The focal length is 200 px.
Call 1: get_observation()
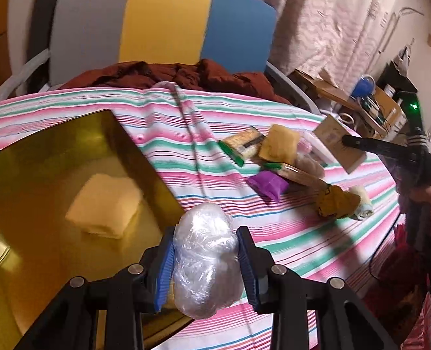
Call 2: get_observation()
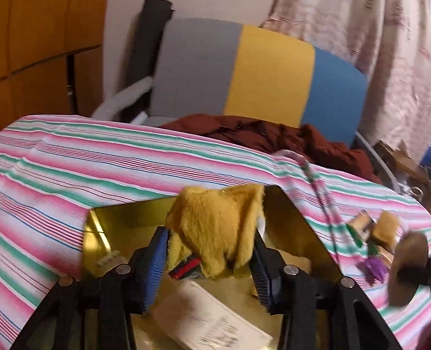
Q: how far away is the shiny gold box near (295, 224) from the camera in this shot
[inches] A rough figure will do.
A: 10 inches.
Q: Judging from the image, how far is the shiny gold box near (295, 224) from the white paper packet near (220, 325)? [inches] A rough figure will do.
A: 7 inches.
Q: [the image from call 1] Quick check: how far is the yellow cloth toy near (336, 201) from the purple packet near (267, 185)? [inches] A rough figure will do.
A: 5 inches.
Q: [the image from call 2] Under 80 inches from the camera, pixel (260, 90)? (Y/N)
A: Y.
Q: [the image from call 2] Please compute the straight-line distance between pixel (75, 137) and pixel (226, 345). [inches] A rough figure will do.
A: 20 inches.
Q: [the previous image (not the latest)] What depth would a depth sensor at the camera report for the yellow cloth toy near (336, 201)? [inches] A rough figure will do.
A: 11 inches.
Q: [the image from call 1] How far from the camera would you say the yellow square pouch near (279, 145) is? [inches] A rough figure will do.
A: 13 inches.
